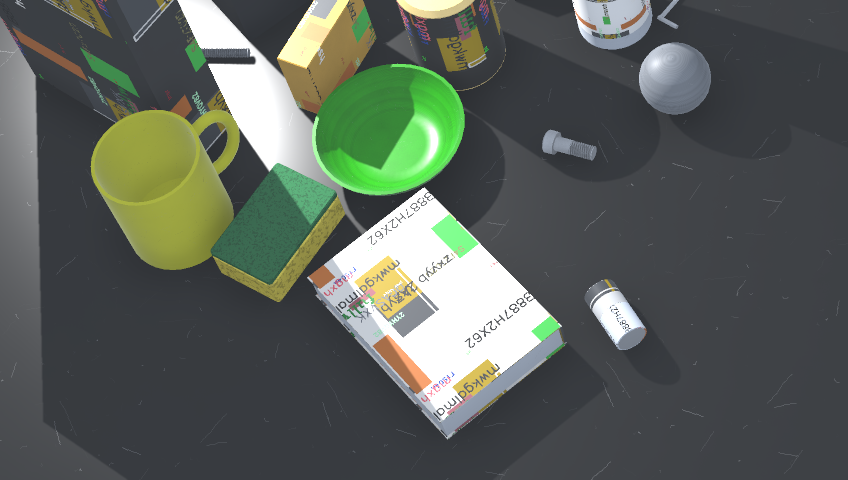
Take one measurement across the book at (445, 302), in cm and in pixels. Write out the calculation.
Actual size: about 12.1 cm
Edges: (379, 363), (494, 258)
Size in the image = sqrt((494 - 379)^2 + (363 - 258)^2) = 156 px
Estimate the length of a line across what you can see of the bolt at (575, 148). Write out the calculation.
Actual size: about 4.3 cm
Edges: (543, 140), (595, 153)
Size in the image = sqrt((595 - 543)^2 + (153 - 140)^2) = 54 px
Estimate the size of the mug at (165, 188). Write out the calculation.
Actual size: about 12.9 cm
Edges: (165, 111), (165, 268)
Size in the image = 268 - 111 = 157 px
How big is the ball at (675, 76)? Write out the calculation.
Actual size: about 5.5 cm
Edges: (659, 110), (690, 46)
Size in the image = sqrt((690 - 659)^2 + (110 - 46)^2) = 71 px
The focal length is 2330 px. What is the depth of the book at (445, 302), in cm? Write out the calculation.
Distance from the camera = focal length * actual size / size in the image = 2330 * 12.1 / 156 = 180.7 cm
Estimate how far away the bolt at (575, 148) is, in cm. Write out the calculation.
Distance from the camera = focal length * actual size / size in the image = 2330 * 4.3 / 54 = 185.5 cm
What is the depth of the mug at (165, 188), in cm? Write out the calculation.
Distance from the camera = focal length * actual size / size in the image = 2330 * 12.9 / 157 = 191.4 cm
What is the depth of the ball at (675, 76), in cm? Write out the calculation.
Distance from the camera = focal length * actual size / size in the image = 2330 * 5.5 / 71 = 180.5 cm
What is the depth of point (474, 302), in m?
1.773
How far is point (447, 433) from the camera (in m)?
1.750
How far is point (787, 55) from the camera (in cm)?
186.8
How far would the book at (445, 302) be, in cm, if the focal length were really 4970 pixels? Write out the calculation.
Distance from the camera = focal length * actual size / size in the image = 4970 * 12.1 / 156 = 385.5 cm
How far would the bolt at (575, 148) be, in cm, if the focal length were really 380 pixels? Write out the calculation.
Distance from the camera = focal length * actual size / size in the image = 380 * 4.3 / 54 = 30.3 cm
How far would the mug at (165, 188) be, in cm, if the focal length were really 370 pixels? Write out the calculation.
Distance from the camera = focal length * actual size / size in the image = 370 * 12.9 / 157 = 30.4 cm
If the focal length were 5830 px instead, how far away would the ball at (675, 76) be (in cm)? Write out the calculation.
Distance from the camera = focal length * actual size / size in the image = 5830 * 5.5 / 71 = 451.6 cm
